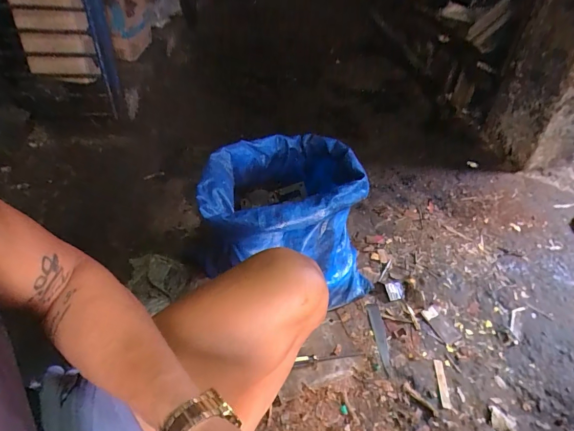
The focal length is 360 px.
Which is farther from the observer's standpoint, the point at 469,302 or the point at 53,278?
the point at 469,302

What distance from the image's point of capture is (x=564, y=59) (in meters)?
1.224

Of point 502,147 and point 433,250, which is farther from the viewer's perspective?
point 502,147

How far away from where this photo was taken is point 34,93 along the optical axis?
1.476 m

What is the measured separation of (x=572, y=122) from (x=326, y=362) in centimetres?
125.4

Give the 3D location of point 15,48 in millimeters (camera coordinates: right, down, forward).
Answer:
(-1117, -685, 1465)

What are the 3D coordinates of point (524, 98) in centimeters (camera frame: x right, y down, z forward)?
(97.4, -48.1, 146.0)

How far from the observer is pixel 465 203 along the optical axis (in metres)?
1.271

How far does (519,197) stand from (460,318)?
639mm

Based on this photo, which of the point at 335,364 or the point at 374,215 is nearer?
the point at 335,364

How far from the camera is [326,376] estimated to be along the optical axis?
30.97 inches

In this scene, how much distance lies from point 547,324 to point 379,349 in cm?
45.1

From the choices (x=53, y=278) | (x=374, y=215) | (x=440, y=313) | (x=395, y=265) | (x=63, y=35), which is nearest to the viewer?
(x=53, y=278)

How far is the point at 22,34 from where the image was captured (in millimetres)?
1455

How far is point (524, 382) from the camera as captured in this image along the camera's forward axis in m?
0.800

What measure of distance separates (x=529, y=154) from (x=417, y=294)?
878 millimetres

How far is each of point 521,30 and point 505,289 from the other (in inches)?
40.81

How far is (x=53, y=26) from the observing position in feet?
4.721

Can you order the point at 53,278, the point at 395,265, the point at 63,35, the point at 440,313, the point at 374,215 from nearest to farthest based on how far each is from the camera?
the point at 53,278 < the point at 440,313 < the point at 395,265 < the point at 374,215 < the point at 63,35

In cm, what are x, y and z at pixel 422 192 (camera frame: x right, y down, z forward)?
(50.0, -8.4, 131.1)

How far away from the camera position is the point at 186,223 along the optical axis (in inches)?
46.25

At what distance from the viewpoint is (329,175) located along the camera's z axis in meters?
0.933

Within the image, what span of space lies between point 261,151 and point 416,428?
704 mm
